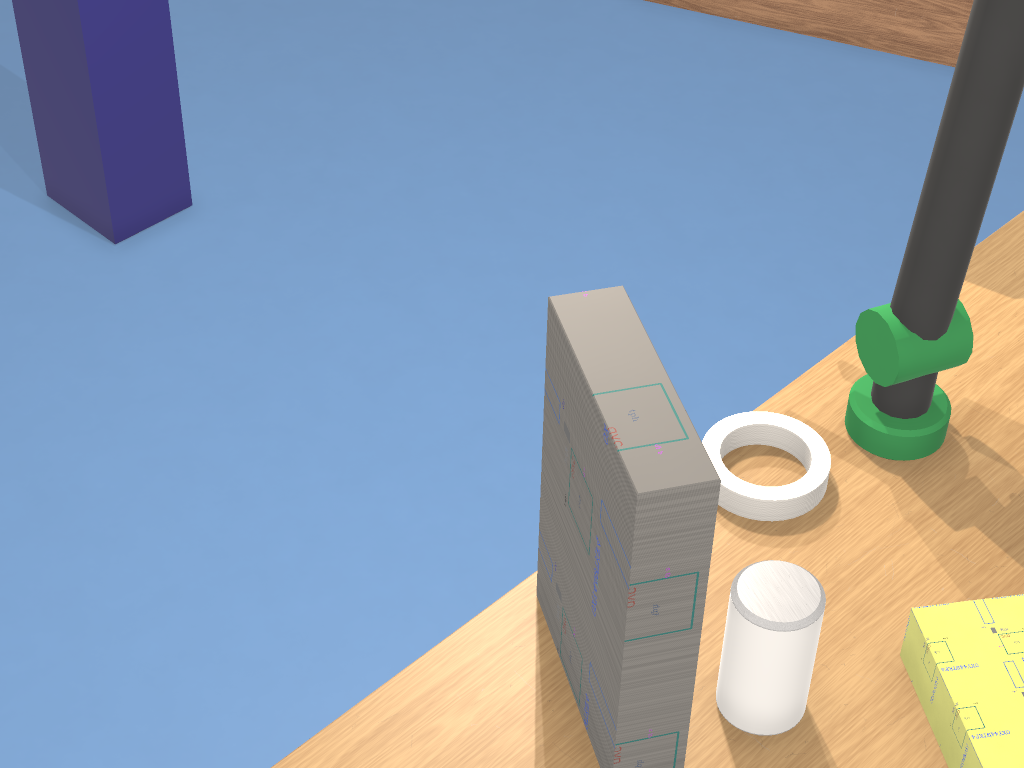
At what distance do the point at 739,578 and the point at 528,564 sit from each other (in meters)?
1.41

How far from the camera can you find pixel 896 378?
4.882 ft

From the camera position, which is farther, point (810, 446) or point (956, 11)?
point (956, 11)

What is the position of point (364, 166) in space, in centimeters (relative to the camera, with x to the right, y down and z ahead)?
(-27.6, -40.8, 343.8)

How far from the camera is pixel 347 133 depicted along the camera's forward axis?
11.552 ft

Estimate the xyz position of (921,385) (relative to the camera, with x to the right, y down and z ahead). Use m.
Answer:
(0.339, 0.001, 1.517)

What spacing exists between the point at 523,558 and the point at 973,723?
1.44 meters

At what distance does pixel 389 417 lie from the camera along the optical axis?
2911mm

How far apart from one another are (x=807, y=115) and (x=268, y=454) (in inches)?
54.15

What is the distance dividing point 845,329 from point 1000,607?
1774 mm

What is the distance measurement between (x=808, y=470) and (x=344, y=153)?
2103mm

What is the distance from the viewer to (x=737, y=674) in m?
1.30

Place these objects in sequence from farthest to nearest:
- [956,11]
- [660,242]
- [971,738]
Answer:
[956,11] → [660,242] → [971,738]

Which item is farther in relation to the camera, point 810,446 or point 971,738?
point 810,446

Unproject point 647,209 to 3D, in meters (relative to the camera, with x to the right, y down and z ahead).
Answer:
(0.248, -0.319, 3.350)

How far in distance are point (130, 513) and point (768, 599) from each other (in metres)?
1.65

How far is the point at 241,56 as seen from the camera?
372.6 centimetres

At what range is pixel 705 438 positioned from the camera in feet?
5.03

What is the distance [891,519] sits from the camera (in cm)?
149.9

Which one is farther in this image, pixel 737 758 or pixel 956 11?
pixel 956 11

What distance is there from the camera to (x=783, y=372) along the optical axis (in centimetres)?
301.2

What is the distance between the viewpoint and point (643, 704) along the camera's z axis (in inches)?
48.33

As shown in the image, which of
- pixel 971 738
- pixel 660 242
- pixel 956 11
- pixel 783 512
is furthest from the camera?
pixel 956 11
